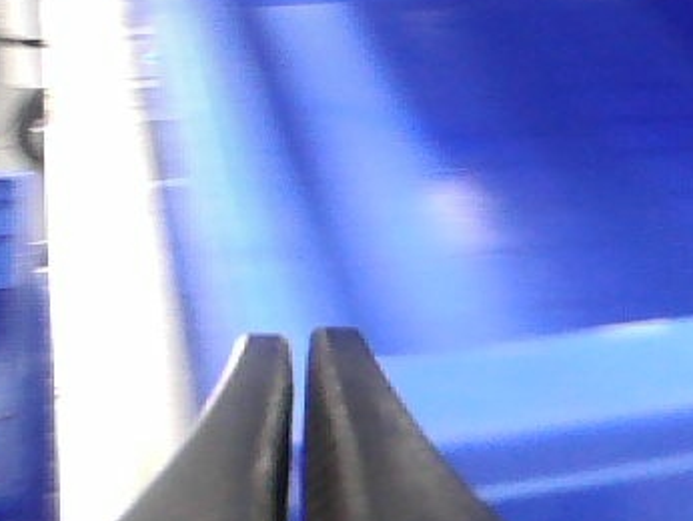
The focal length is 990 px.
1. What's the depth of the point at (153,367) in this frame (inches)? Roughly is fine.
14
2. Give the depth of the point at (665,219) relative to the camera. Answer in inches. Roughly is fine.
18
3. what is distance between the bright steel rail near (97,217) and the point at (447,139)
Answer in inches. Roughly is fine.
7
